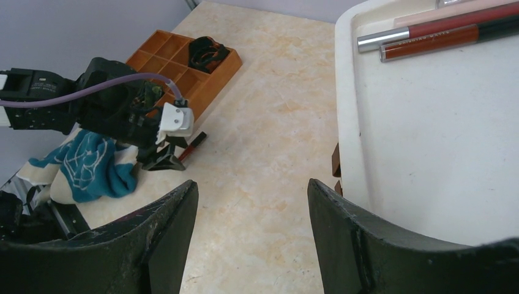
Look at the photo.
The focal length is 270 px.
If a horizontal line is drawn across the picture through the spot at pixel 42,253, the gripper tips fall above it.
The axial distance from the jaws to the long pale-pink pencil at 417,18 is 14.6 cm.
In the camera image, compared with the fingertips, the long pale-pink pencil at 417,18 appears higher.
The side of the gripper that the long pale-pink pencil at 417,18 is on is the right.
